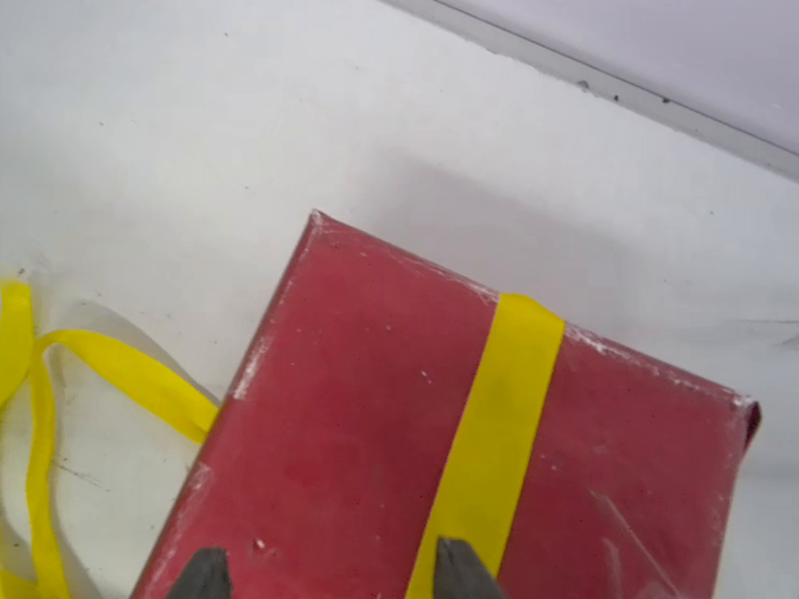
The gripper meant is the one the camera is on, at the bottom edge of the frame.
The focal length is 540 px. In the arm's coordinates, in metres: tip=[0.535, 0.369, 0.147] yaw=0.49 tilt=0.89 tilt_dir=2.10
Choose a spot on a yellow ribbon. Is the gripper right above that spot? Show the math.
Yellow ribbon: pixel (507, 413)
Spot straight below the gripper: (335, 559)
Error right in the image ≈ 0.046 m
Error up in the image ≈ 0.033 m
Image right, in the arm's axes = (cos(yaw), sin(yaw)) = (cos(0.49), sin(0.49)) = (0.882, 0.471)
Image up, in the arm's axes = (-sin(yaw), cos(yaw)) = (-0.471, 0.882)
Move = error right × image right + error up × image up = 0.046 × (0.882, 0.471) + 0.033 × (-0.471, 0.882) = (0.025, 0.051) m
Target = tip + move = (0.535, 0.369) + (0.025, 0.051) = (0.560, 0.420) m
Length of the move = √(0.025² + 0.051²) = 0.057 m
Lined up (within 0.02 m)? 0.057 ≥ 0.02, so no
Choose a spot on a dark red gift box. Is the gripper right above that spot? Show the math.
Dark red gift box: pixel (338, 464)
Spot straight below the gripper: (335, 559)
Error right in the image ≈ 0.000 m
Error up in the image ≈ 0.021 m
Image right, in the arm's axes = (cos(yaw), sin(yaw)) = (cos(0.49), sin(0.49)) = (0.882, 0.471)
Image up, in the arm's axes = (-sin(yaw), cos(yaw)) = (-0.471, 0.882)
Move = error right × image right + error up × image up = 0.000 × (0.882, 0.471) + 0.021 × (-0.471, 0.882) = (-0.010, 0.019) m
Target = tip + move = (0.535, 0.369) + (-0.010, 0.019) = (0.525, 0.388) m
Length of the move = √((-0.010)² + 0.019²) = 0.021 m
Lined up (within 0.02 m)? 0.021 ≥ 0.02, so no
